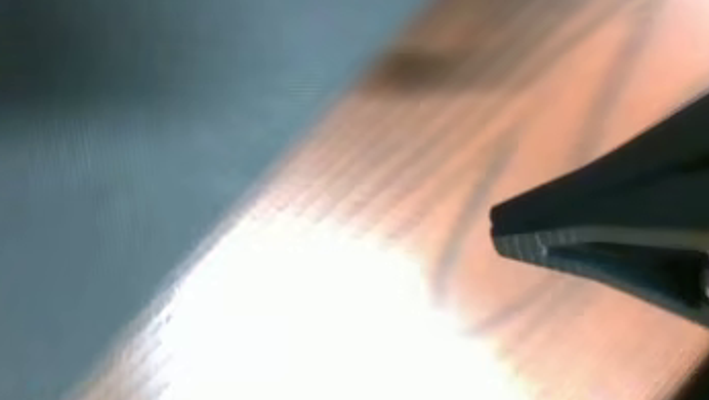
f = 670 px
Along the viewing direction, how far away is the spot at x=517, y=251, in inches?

8.0 inches

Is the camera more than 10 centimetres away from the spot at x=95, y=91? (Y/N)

Y

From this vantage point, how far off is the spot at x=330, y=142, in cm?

25.0 centimetres

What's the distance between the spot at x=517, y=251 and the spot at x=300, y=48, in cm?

10.4 centimetres

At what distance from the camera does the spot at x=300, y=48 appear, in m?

0.238 metres

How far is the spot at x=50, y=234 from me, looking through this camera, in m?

0.221 metres

